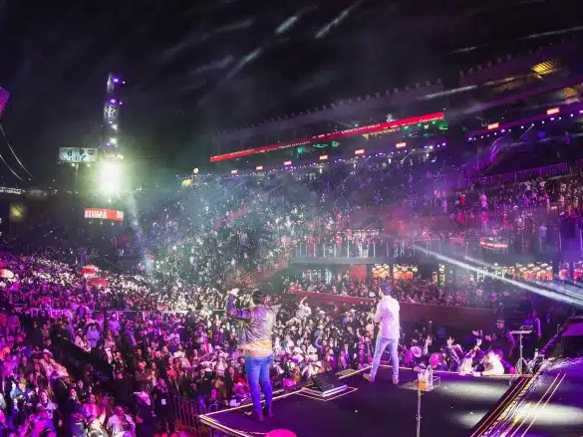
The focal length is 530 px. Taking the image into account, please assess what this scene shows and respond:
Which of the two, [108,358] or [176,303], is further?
[176,303]

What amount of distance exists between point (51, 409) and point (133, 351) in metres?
2.44

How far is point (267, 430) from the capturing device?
5763 millimetres

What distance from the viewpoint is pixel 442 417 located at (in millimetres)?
5801

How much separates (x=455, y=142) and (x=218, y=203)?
12.0 m

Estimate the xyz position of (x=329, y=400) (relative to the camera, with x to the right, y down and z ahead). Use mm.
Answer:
(482, 2261, 6747)

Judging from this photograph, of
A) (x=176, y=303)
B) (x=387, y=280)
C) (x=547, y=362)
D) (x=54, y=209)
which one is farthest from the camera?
(x=54, y=209)

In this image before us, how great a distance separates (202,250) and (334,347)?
1208cm

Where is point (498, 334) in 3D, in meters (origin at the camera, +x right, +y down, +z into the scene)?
(4.83, 2.69, 12.35)

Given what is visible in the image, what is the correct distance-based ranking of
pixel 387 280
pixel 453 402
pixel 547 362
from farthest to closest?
pixel 387 280, pixel 547 362, pixel 453 402

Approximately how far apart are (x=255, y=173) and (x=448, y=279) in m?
12.7

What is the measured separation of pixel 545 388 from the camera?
21.4ft

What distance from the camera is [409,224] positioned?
19.3 metres

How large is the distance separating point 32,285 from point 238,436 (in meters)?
8.70

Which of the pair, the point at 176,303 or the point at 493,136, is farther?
the point at 493,136

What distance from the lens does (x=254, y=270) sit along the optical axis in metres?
20.6

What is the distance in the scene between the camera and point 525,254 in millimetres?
16239

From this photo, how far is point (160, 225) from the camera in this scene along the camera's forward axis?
2574 cm

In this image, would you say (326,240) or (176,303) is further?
(326,240)

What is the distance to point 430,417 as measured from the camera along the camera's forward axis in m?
5.84

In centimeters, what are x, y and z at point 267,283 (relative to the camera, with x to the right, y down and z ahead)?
(-87, 240, 2008)

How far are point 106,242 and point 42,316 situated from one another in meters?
10.6

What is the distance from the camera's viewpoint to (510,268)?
16.4 m
